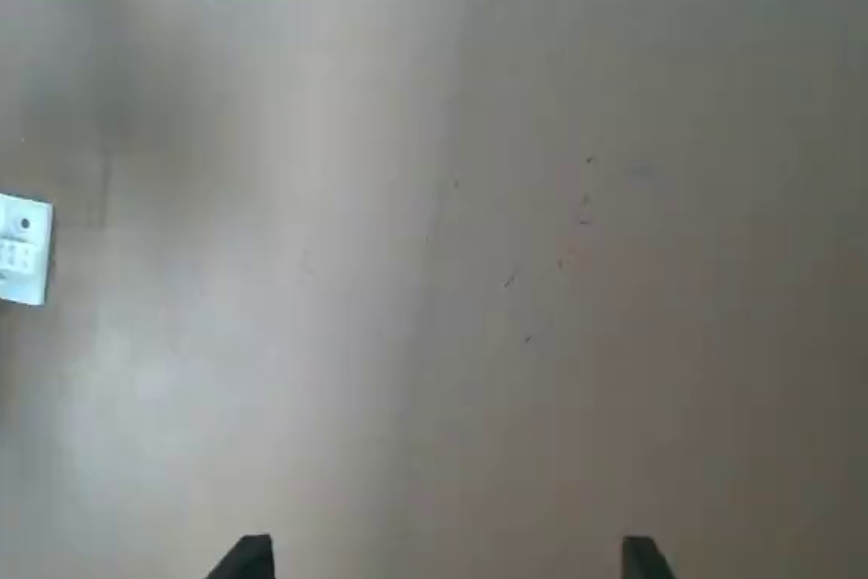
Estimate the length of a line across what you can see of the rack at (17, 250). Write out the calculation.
Actual size ≈ 10.2 cm
Edge pixels: (17, 303), (25, 198)
Size in pixels = √((25 − 17)² + (303 − 198)²) = 105 px
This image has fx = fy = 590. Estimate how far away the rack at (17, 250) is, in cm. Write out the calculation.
Distance = focal length × actual size ÷ size in pixels = 590 × 10.2 ÷ 105 = 57.3 cm
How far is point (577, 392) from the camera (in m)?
0.559
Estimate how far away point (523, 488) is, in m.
0.574
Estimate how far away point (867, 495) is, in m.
0.558
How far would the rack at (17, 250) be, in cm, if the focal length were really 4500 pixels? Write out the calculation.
Distance = focal length × actual size ÷ size in pixels = 4500 × 10.2 ÷ 105 = 437.1 cm
